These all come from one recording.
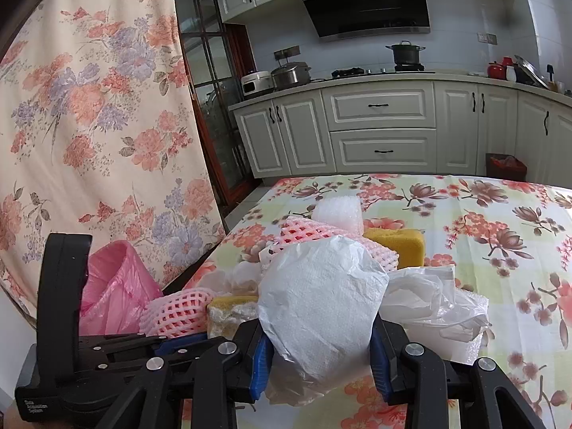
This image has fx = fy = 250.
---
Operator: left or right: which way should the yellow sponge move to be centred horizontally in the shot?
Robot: Left.
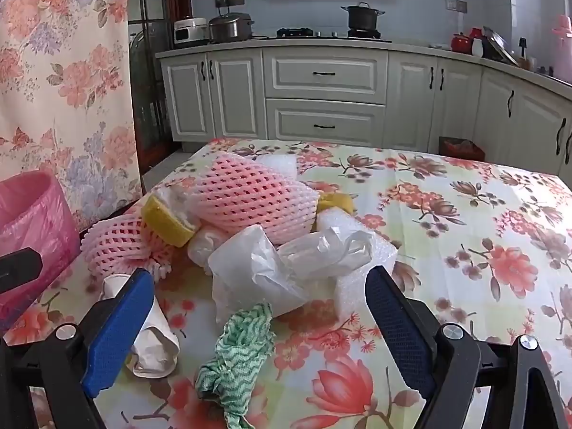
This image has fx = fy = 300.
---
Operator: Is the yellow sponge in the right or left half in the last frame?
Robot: Left.
